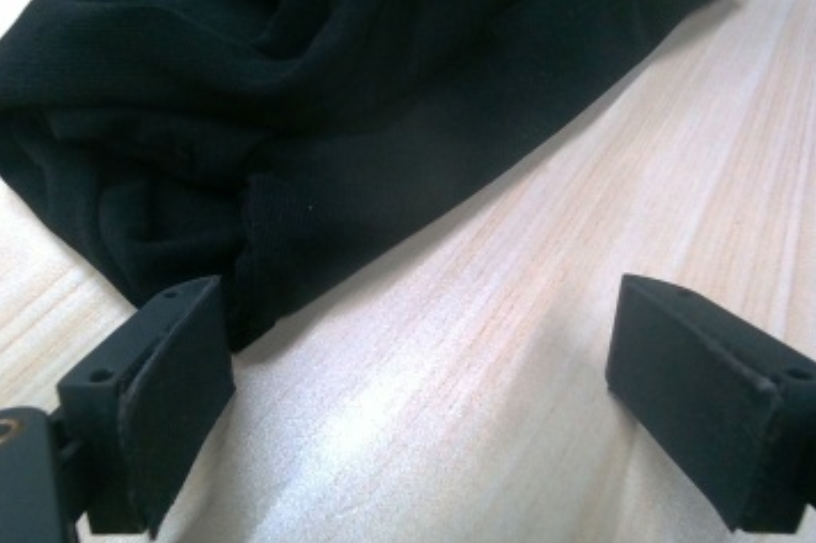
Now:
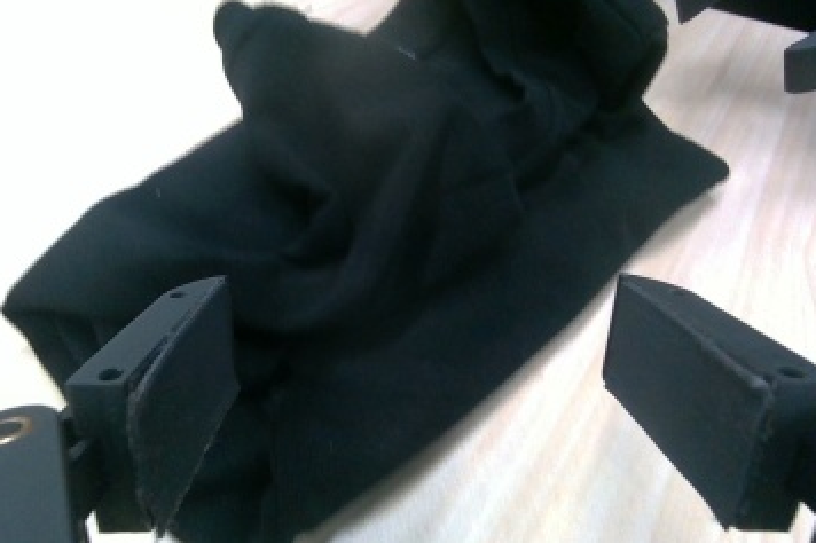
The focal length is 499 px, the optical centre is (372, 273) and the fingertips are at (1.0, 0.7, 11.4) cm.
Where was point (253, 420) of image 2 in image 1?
[228, 205]
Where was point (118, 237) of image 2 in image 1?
[71, 24]
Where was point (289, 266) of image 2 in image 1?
[260, 55]
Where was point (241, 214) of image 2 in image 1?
[207, 9]
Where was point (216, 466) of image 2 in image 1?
[187, 242]
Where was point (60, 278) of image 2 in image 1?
[10, 74]
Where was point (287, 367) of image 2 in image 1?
[264, 158]
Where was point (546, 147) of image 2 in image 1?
out of view
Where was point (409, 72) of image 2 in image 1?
out of view
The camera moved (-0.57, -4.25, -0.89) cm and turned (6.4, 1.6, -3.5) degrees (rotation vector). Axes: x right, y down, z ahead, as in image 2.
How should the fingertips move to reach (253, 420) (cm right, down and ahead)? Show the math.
In image 1: (228, 205)
Lens distortion: small
Without the rotation = (228, 205) rotated by (-6.4, -1.6, 3.5) degrees = (217, 252)
Shift in y = 252 - 420 = -168 px
Pixels from centre = 252 - 273 = -21 px
Depth = (focal length · move down - pixels from centre · move ahead) / shift = (499 · (-4.25) - (-21) · (-0.89)) / (-168) = (-2120.75 - 18.69) / (-168) = -2139.44 / (-168) = 12.7 cm
Right of the camera = (x - centre x) · depth / focal length = (253 - 372) · 12.7 / 499 = -3.0 cm
Down from the camera = (y - centre y) · depth / focal length = (420 - 273) · 12.7 / 499 = 3.7 cm
Offset = (right, down, depth) - fingertips = (-3.0, 3.7, 12.7) - (1.0, 0.7, 11.4) = (-4.0, 3.0, 1.3) cm
Between the fingers? no
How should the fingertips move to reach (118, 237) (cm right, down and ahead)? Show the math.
In image 1: (71, 24)
Lens distortion: small
Without the rotation = (71, 24) rotated by (-6.4, -1.6, 3.5) degrees = (81, 69)
Shift in y = 69 - 237 = -168 px
Pixels from centre = 69 - 273 = -204 px
Depth = (focal length · move down - pixels from centre · move ahead) / shift = (499 · (-4.25) - (-204) · (-0.89)) / (-168) = (-2120.75 - 181.56) / (-168) = -2302.31 / (-168) = 13.7 cm
Right of the camera = (x - centre x) · depth / focal length = (118 - 372) · 13.7 / 499 = -7.0 cm
Down from the camera = (y - centre y) · depth / focal length = (237 - 273) · 13.7 / 499 = -1.0 cm
Offset = (right, down, depth) - fingertips = (-7.0, -1.0, 13.7) - (1.0, 0.7, 11.4) = (-8.0, -1.7, 2.3) cm
Between the fingers? no
